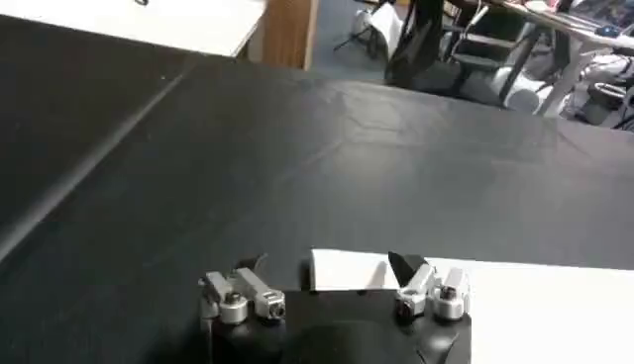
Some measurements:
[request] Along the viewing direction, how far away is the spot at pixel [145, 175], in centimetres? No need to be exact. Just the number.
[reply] 28
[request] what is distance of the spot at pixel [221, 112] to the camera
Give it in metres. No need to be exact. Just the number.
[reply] 0.38
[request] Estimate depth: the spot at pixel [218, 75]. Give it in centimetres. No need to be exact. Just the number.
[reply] 45
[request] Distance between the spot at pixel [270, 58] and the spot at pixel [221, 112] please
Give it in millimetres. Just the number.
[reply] 775
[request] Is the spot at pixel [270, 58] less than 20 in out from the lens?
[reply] No.
